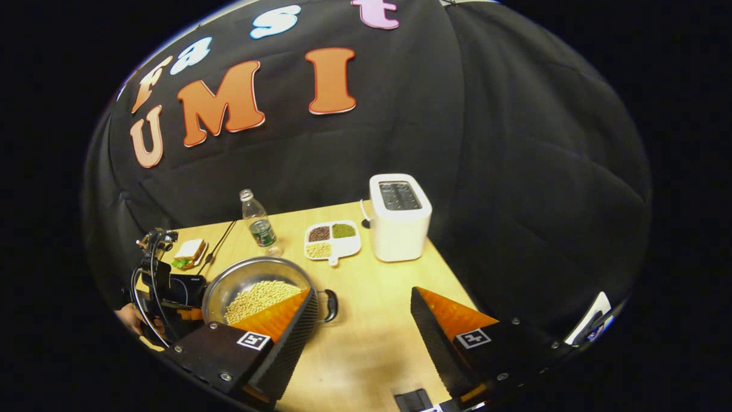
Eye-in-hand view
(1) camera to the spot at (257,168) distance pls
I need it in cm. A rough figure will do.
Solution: around 66 cm
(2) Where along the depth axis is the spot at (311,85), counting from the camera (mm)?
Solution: around 536 mm
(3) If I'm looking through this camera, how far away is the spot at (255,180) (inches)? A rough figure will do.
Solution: around 27 in
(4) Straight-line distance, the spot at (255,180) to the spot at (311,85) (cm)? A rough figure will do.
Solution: around 45 cm
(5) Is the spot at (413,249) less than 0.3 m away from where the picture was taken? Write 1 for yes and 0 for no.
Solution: 0
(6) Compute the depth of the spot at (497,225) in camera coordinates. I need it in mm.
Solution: around 677 mm
